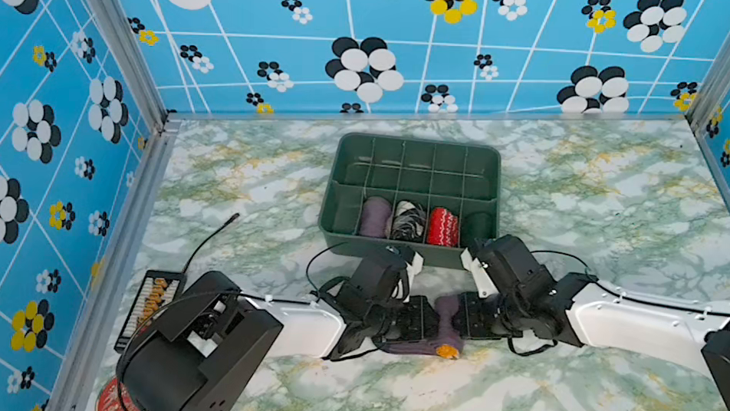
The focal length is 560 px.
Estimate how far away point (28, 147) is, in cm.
85.0
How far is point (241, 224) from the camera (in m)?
1.053
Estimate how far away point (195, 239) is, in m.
1.033
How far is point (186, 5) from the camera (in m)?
1.055
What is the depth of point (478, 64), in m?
1.176
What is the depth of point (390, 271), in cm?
75.5
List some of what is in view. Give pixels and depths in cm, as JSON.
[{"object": "purple rolled sock", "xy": [376, 210], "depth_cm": 99.8}, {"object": "black white rolled sock", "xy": [409, 221], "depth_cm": 97.8}, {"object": "green compartment tray", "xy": [438, 198], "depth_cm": 100.8}, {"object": "red rolled sock", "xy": [444, 225], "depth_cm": 98.4}, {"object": "green rolled sock", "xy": [476, 225], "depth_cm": 98.7}, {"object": "black antenna cable", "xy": [234, 217], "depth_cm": 106.4}]
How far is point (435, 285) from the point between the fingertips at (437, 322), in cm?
7.5
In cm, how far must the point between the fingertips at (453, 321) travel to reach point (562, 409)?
20.3
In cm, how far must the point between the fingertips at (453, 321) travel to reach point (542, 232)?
26.0
